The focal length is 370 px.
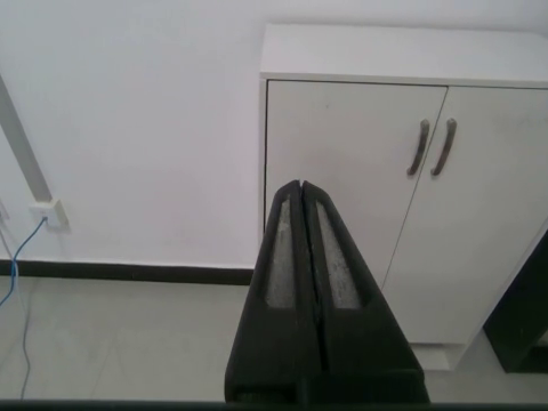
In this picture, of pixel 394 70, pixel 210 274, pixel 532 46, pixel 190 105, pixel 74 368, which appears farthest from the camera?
pixel 210 274

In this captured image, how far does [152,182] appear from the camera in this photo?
93.0 centimetres

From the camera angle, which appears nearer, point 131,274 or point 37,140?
point 37,140

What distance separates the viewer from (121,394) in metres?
0.853

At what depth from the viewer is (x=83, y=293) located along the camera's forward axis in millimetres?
1115

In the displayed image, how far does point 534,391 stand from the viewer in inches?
37.61

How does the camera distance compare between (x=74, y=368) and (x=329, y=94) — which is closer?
(x=329, y=94)

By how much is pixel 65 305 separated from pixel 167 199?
474 millimetres

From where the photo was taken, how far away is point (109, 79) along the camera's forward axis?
76.8cm

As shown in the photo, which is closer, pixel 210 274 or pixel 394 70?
pixel 394 70

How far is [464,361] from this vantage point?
3.293 feet

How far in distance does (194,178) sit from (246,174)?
12.7 cm

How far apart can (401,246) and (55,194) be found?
0.844 meters

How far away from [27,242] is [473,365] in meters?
1.284

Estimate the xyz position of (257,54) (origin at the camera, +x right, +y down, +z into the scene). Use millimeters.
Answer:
(-33, -293, 729)

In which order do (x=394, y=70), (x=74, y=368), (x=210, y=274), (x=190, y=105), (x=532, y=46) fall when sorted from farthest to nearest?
(x=210, y=274)
(x=74, y=368)
(x=190, y=105)
(x=532, y=46)
(x=394, y=70)

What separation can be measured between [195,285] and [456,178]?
2.696ft

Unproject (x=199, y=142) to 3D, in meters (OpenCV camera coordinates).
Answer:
(-0.171, -0.145, 0.856)

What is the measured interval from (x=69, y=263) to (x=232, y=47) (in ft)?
2.655

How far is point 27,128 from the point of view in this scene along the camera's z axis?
0.837 meters

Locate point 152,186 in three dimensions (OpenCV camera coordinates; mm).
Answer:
(-305, -47, 938)

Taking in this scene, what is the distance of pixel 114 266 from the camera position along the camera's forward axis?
1.110 metres

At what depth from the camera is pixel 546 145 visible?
547mm
